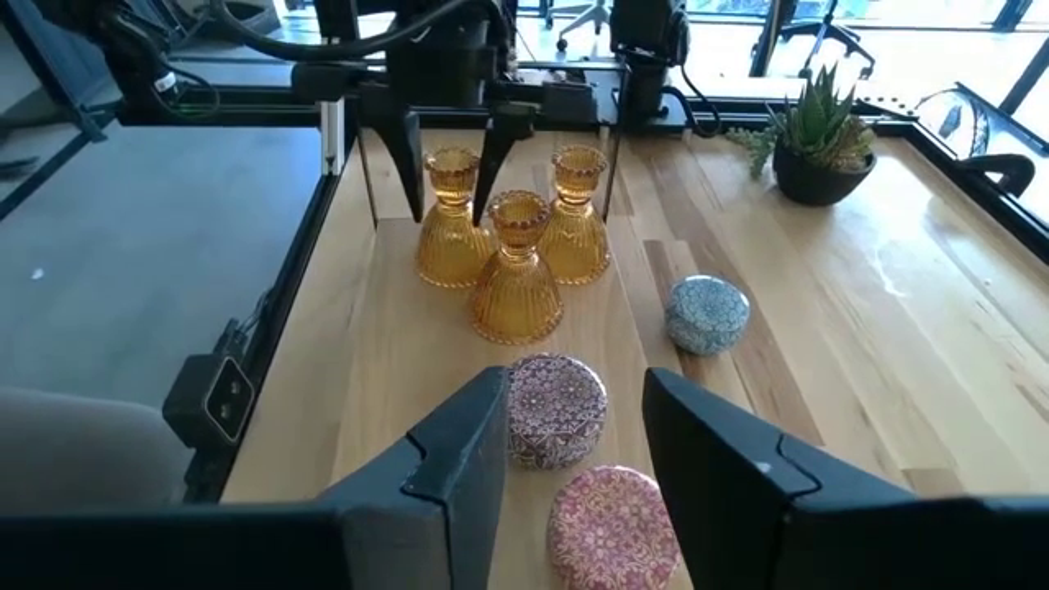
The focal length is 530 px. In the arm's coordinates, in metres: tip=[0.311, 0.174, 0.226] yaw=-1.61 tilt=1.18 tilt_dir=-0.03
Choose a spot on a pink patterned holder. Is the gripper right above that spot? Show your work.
Pink patterned holder: at (559, 400)
Where the gripper would land: below the image
Gap right in the image ≈ 0.000 m
Gap up in the image ≈ 0.106 m
Image right, in the arm's axes = (cos(yaw), sin(yaw)) = (cos(-1.61), sin(-1.61)) = (-0.039, -0.999)
Image up, in the arm's axes = (-sin(yaw), cos(yaw)) = (0.999, -0.039)
Move = gap right × image right + gap up × image up = 0.000 × (-0.039, -0.999) + 0.106 × (0.999, -0.039) = (0.106, -0.004) m
Goal = tip + move = (0.311, 0.174) + (0.106, -0.004) = (0.417, 0.170) m
Distance to move = √(0.106² + (-0.004)²) = 0.106 m
Lined up (within 0.02 m)? 0.106 ≥ 0.02, so no
